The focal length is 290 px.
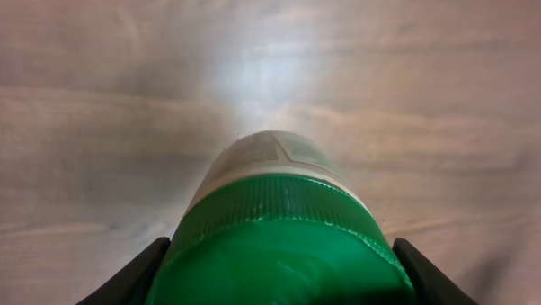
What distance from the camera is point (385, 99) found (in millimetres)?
409

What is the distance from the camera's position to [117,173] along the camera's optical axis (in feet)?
1.174

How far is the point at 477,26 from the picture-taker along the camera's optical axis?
414mm

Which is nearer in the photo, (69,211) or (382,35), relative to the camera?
(69,211)

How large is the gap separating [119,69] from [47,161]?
138 mm

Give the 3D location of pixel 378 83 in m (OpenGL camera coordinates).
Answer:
(0.149, 0.095, -0.402)

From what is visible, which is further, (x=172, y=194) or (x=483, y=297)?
(x=483, y=297)

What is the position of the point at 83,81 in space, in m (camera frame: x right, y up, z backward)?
(-0.215, 0.081, -0.331)

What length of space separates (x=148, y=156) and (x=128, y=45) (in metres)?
0.132

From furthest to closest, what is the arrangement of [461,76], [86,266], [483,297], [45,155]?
1. [483,297]
2. [461,76]
3. [86,266]
4. [45,155]

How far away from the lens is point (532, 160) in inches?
18.97

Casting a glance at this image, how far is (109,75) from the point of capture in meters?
0.335

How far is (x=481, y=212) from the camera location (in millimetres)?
483

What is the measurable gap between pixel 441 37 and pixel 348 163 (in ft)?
0.718

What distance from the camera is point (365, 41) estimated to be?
38.7 cm

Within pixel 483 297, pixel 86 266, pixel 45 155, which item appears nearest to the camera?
pixel 45 155

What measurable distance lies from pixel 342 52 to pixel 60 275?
0.465 metres

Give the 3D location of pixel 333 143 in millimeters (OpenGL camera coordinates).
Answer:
(88, 12, -406)

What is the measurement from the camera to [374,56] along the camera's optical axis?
0.393 meters

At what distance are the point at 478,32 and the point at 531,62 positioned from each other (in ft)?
0.356

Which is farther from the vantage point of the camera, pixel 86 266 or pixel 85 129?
pixel 86 266

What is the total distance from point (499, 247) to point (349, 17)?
1.546 ft

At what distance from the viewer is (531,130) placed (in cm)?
46.9
